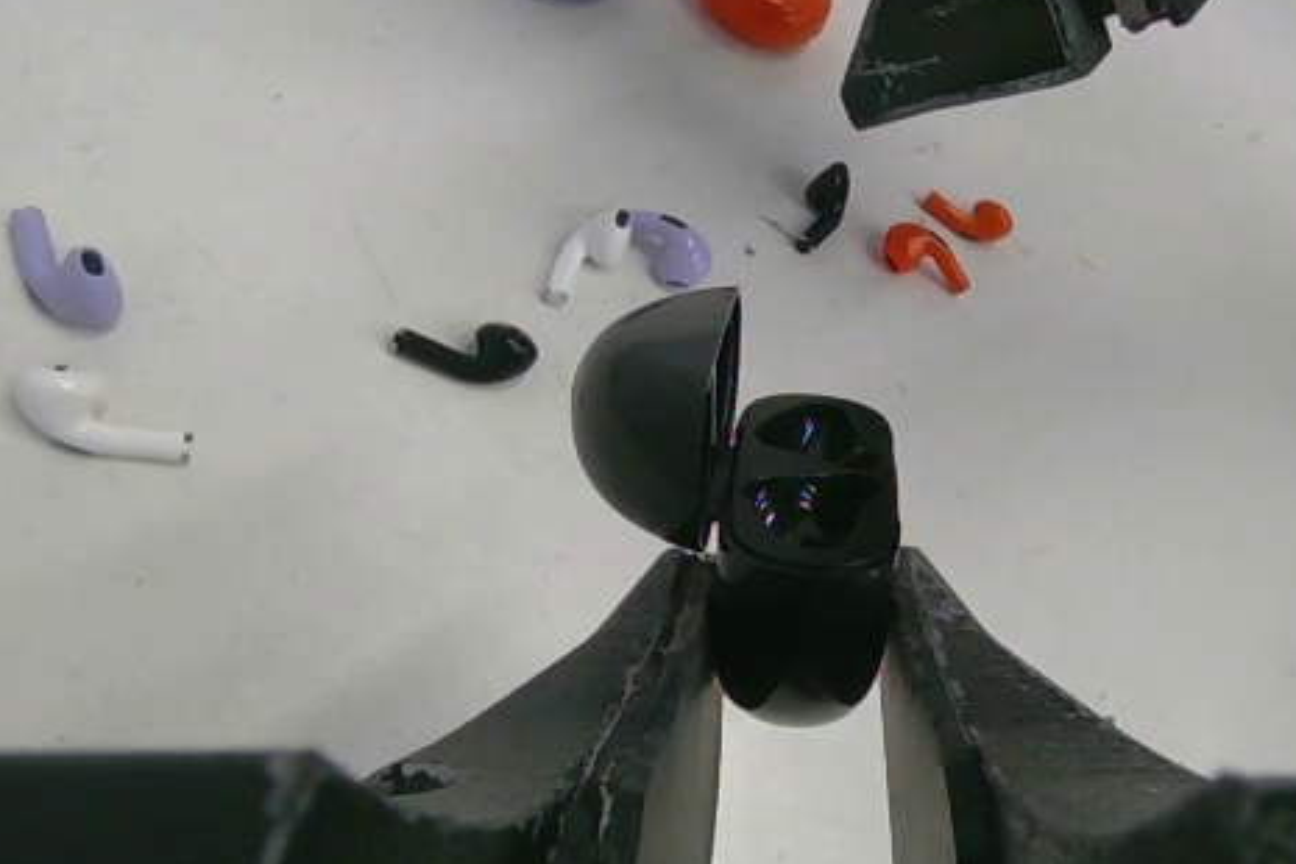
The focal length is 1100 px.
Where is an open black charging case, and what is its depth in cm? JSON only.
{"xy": [804, 497], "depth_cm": 12.2}
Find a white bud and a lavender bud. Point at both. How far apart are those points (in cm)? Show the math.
White bud: at (65, 413), depth: about 20.9 cm
Lavender bud: at (68, 271), depth: about 21.8 cm
Difference across the image: about 2.9 cm
Depth difference = 21.8 - 20.9 = 0.9 cm
Total distance = sqrt(difference across the image^2 + depth difference^2) = sqrt(2.9^2 + 0.9^2) = 3.0 cm
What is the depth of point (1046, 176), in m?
0.416
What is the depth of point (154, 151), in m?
0.253
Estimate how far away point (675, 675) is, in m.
0.099
